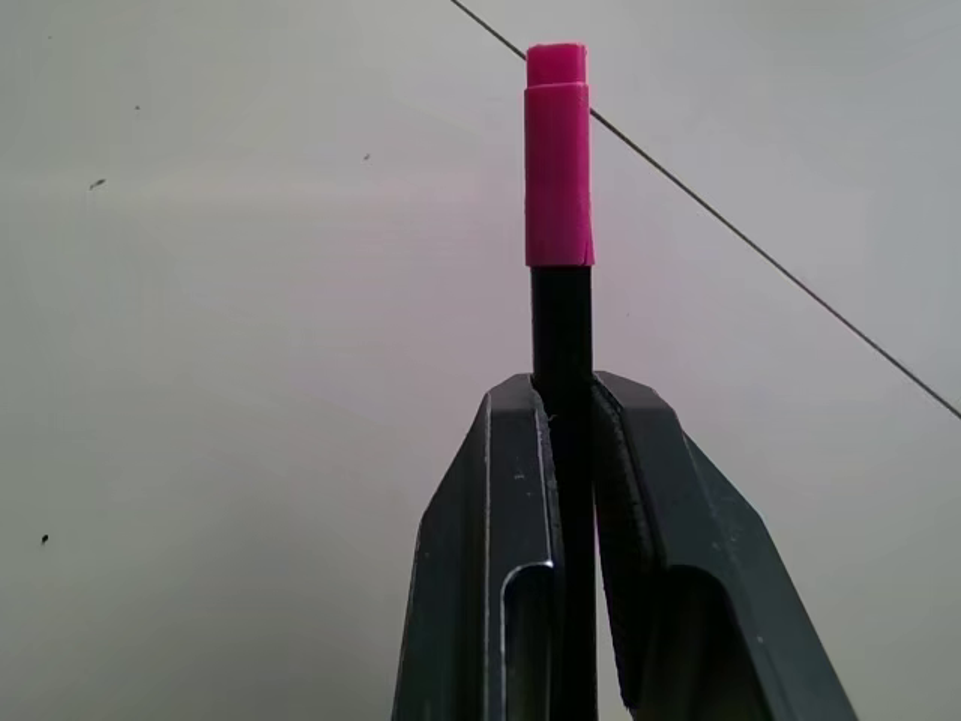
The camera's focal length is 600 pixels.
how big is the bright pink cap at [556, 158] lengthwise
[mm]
I'd guess 32 mm.

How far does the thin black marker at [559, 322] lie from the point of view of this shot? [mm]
It's roughly 88 mm from the lens.

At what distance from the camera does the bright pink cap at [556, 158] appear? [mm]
Depth: 86 mm.

